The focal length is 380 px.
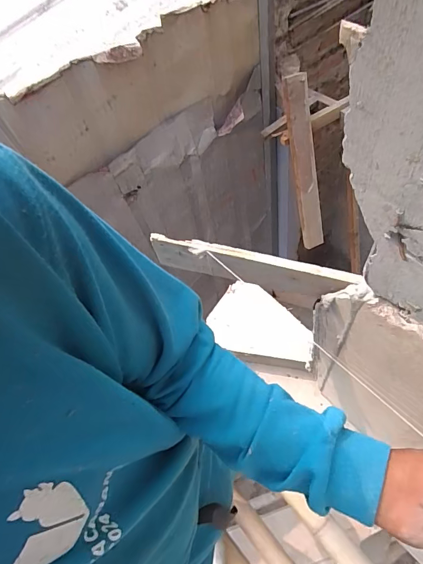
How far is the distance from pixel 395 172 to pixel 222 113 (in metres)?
1.49

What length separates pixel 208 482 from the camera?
509 millimetres

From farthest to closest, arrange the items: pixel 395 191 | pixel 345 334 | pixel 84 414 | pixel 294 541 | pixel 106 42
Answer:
pixel 294 541
pixel 106 42
pixel 345 334
pixel 395 191
pixel 84 414

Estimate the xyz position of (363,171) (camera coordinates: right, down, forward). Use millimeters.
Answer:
(107, -77, 251)

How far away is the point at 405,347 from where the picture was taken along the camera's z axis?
1.207 feet

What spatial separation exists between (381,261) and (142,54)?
1.14 metres

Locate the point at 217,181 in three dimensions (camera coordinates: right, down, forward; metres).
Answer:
(0.040, -0.510, 1.905)

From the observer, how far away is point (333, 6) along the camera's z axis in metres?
1.56

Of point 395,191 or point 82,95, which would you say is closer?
point 395,191

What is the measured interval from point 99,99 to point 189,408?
1.12 m

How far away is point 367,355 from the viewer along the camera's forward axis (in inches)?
17.09

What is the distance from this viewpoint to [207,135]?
5.248ft

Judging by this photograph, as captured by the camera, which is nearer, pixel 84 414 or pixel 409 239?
pixel 84 414

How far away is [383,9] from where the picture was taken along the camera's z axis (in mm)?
170

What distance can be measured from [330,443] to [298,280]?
179 mm

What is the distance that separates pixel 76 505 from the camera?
22.8cm

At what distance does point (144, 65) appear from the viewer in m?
1.20

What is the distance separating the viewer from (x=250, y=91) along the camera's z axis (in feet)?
5.16

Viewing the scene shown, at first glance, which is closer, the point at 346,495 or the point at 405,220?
the point at 405,220

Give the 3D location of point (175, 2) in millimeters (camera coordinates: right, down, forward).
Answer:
(-130, -1072, 1436)

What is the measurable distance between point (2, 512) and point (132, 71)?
1264 mm

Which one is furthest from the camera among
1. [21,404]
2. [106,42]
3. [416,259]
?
[106,42]

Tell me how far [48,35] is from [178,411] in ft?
5.19
